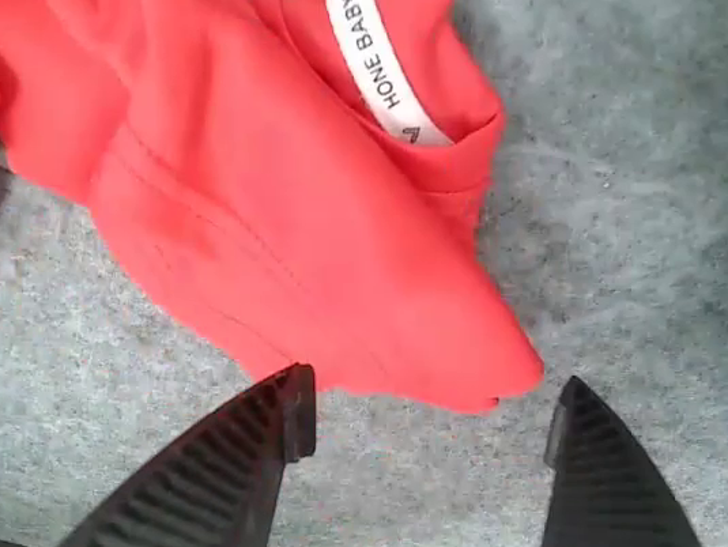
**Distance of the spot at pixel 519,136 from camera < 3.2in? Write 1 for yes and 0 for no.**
0

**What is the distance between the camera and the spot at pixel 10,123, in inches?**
Looks like 6.4in.

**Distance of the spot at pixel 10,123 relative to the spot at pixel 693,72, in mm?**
~177mm

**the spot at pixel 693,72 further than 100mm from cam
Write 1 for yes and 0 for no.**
1

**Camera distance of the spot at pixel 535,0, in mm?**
I'd say 152mm.

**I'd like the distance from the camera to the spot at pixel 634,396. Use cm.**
Close to 21.3cm.

